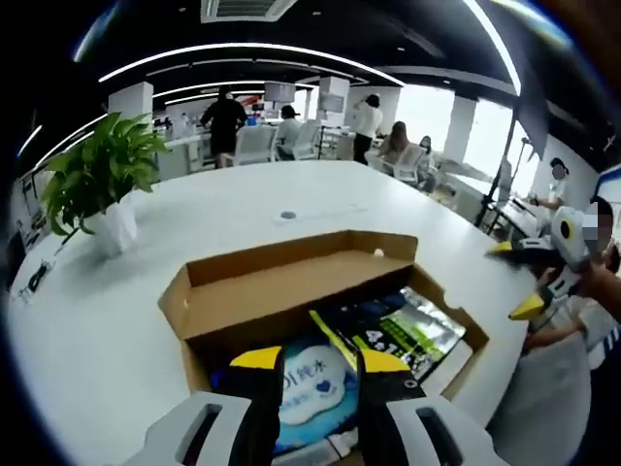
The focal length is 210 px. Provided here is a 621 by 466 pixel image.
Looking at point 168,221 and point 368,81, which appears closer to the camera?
point 168,221

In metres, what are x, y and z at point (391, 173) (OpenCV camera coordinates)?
(0.863, -0.996, 2.282)

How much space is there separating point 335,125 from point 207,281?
3.725m

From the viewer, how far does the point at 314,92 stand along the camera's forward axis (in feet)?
16.294

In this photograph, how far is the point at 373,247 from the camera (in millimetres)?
350

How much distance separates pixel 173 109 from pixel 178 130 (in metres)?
1.806

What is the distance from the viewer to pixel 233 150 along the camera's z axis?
215.7 centimetres

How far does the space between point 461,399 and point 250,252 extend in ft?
1.290

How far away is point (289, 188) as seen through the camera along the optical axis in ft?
2.215

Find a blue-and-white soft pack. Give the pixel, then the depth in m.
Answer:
(315,383), 0.183 m

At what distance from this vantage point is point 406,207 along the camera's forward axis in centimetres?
68.4

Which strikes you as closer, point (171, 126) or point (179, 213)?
point (179, 213)

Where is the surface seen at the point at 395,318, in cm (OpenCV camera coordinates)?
(8.2, 7.2, 21.0)

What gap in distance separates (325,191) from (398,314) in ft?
1.802

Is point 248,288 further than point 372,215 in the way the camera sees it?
No

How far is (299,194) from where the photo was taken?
0.639 m

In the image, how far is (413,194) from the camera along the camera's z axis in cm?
82.5

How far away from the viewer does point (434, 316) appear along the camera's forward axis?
8.74 inches
